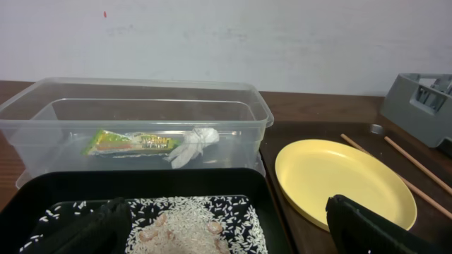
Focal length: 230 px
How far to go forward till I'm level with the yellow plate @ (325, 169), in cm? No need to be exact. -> about 22 cm
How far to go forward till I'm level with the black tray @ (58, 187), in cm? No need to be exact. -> about 13 cm
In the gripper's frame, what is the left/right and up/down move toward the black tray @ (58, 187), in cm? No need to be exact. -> 19 cm left, then 10 cm down
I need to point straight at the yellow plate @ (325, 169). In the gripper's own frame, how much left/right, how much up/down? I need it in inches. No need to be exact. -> 6 in right, then 6 in down
